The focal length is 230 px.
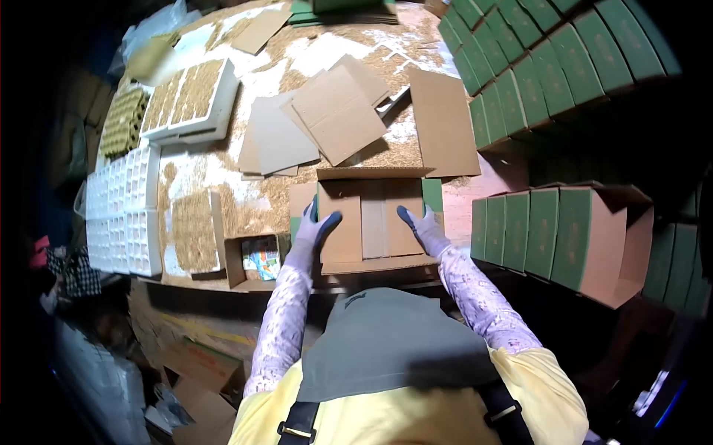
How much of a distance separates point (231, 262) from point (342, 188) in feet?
1.165

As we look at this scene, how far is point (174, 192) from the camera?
0.565 m

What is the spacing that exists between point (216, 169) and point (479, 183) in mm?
883

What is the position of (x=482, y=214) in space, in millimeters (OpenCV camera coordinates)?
(340, -36, 655)

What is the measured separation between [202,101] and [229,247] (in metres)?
0.433

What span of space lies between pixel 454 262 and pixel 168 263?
909mm

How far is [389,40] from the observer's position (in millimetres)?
655

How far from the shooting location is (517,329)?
11.06 inches

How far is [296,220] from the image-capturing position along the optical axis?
0.576m

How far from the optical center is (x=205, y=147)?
23.19 inches

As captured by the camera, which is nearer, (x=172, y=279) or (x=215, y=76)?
(x=215, y=76)

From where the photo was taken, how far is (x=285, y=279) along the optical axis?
1.358ft

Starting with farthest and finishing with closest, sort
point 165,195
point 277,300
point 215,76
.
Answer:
point 165,195 → point 215,76 → point 277,300

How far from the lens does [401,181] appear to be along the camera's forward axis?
529 mm

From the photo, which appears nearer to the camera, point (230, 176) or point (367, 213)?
point (367, 213)

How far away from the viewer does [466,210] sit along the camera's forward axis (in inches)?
28.10

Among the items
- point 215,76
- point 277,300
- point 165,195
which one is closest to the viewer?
point 277,300

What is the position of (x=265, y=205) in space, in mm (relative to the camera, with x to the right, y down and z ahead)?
(-318, -63, 620)

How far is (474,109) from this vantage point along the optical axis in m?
0.682

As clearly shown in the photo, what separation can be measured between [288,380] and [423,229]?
1.340ft

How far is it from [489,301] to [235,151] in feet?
2.581

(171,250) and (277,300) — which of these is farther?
(171,250)

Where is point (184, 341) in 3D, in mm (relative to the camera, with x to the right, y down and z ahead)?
(-1508, 922, 1172)
